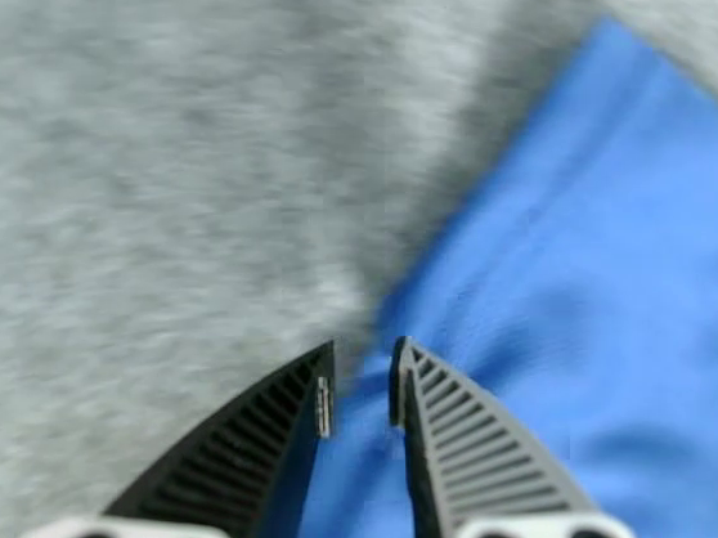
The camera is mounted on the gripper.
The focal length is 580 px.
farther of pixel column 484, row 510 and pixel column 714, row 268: pixel column 714, row 268
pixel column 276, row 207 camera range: 5.6 inches
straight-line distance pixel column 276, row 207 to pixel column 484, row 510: 3.4 inches
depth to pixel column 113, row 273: 5.7 inches
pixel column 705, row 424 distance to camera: 5.4 inches
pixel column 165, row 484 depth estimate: 3.4 inches
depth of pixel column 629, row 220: 5.2 inches
